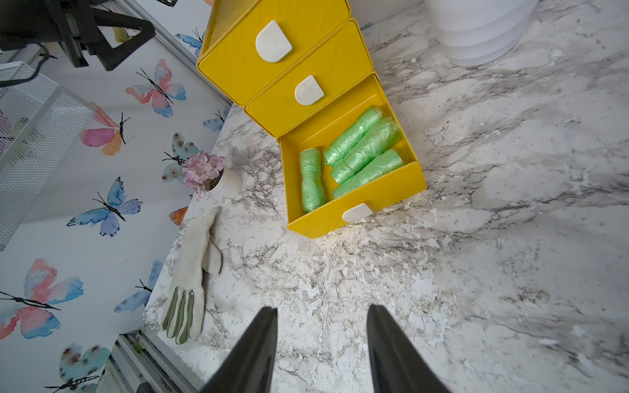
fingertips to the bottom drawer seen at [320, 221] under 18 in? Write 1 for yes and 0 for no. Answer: 1
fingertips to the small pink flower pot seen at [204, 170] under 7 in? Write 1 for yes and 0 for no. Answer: 0
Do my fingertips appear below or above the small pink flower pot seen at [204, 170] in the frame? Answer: below
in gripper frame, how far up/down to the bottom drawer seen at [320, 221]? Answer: down 3.1 in
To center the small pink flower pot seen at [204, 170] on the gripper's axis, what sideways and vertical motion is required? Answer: left 9.0 in; down 2.7 in
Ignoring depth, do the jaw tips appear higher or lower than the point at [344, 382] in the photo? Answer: higher
